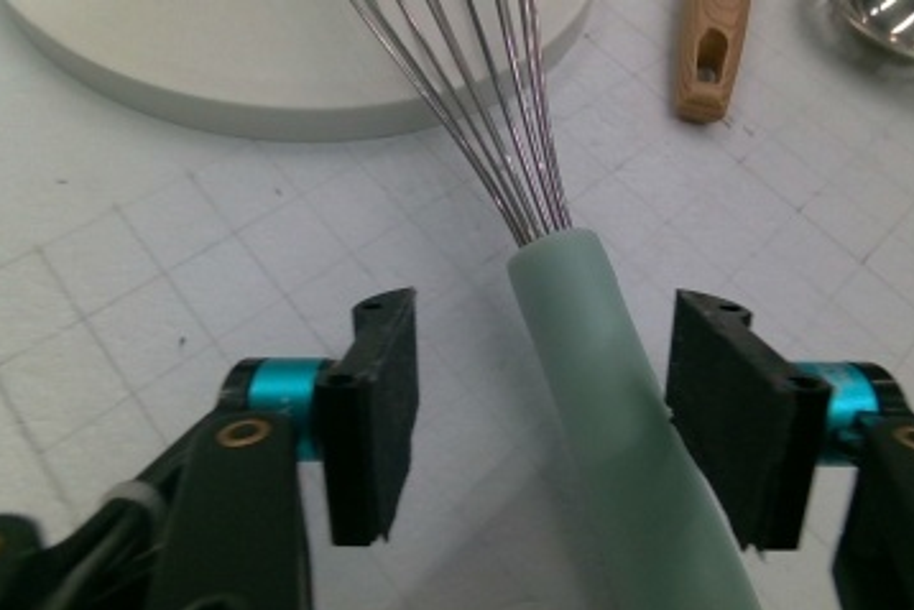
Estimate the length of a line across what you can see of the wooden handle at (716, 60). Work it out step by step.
Actual size ≈ 2.0 cm
Edge pixels: (681, 57), (739, 63)
Apparent size = sqrt((739 - 681)^2 + (63 - 57)^2) = 58 px
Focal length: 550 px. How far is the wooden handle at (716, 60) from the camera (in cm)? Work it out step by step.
Distance = focal length * actual size / apparent size = 550 * 2.0 / 58 = 19.0 cm
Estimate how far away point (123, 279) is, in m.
0.13
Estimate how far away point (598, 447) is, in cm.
9.9
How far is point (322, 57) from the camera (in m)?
0.16
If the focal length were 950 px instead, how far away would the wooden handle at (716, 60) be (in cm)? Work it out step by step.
Distance = focal length * actual size / apparent size = 950 * 2.0 / 58 = 32.8 cm
